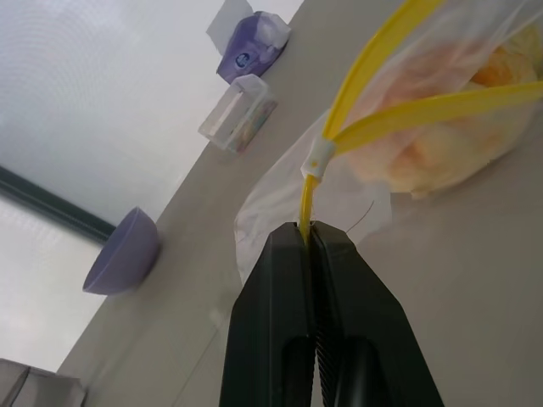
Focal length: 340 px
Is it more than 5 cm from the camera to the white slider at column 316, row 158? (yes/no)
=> yes
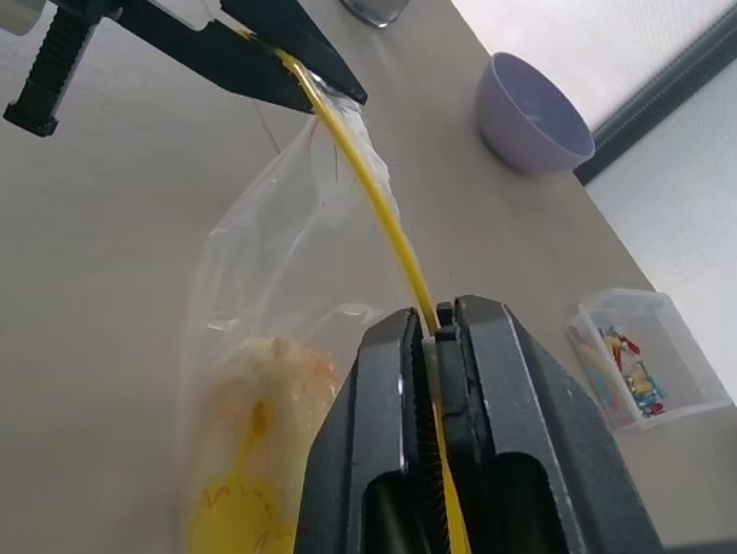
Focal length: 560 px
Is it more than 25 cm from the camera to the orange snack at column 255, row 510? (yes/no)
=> no
